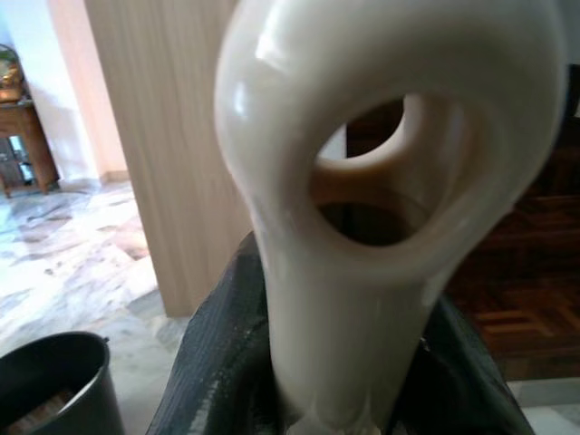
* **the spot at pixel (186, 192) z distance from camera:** 41.4 in
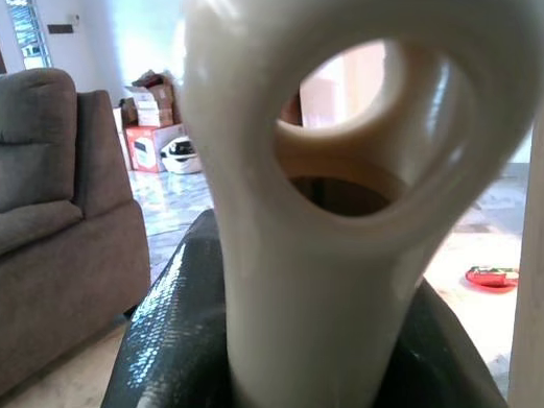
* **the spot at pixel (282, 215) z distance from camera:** 2.4 in
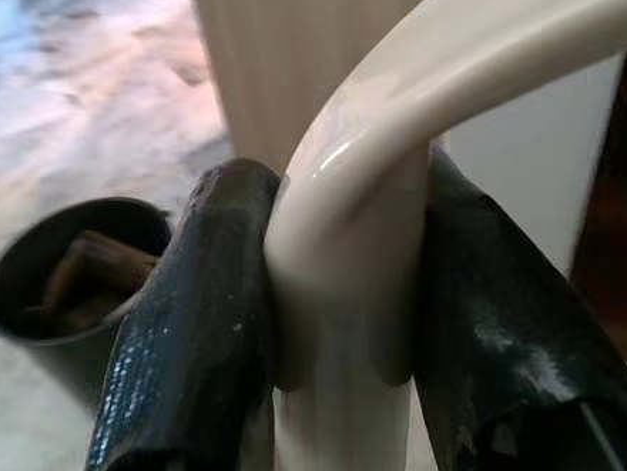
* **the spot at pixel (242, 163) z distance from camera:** 3.3 in
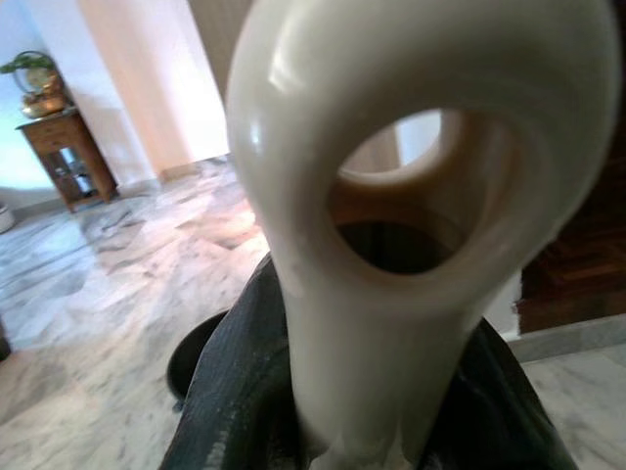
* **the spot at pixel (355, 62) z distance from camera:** 1.9 in
